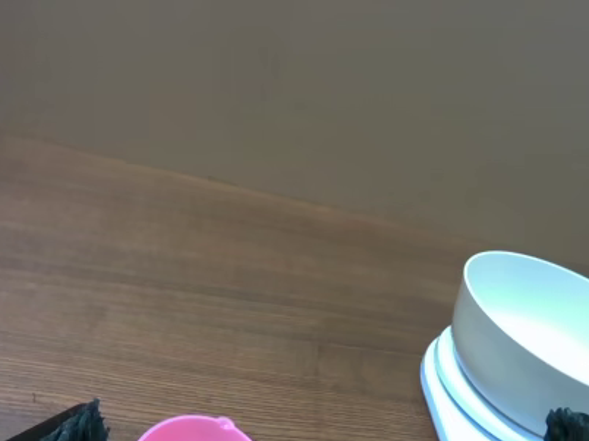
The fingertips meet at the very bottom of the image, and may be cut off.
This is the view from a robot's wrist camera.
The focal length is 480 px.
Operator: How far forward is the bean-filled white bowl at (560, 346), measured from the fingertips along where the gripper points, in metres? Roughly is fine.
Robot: 0.26 meters
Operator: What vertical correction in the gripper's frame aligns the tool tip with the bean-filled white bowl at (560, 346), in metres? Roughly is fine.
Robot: 0.16 meters down
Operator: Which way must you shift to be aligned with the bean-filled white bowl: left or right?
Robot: Right
